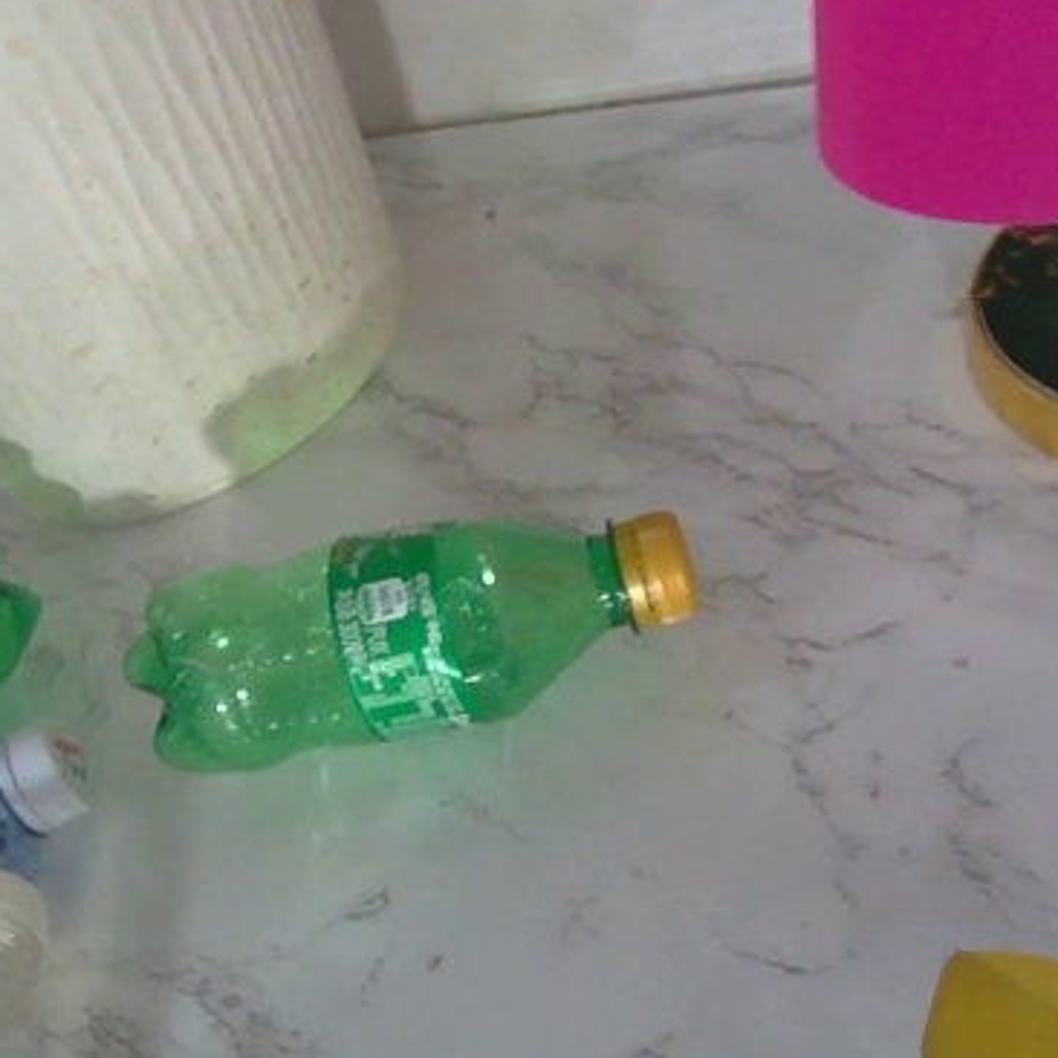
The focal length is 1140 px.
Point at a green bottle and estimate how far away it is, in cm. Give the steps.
Position in the image: (365, 640)
Edges: (136, 687), (691, 575)
Apparent size = sqrt((691 - 136)**2 + (687 - 575)**2) = 566 px
True size ~ 15.7 cm
Depth = focal length * true size / apparent size = 1140 * 15.7 / 566 = 31.6 cm
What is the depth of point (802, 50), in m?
0.513
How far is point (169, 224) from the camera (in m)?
0.393
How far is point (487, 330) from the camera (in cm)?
47.6
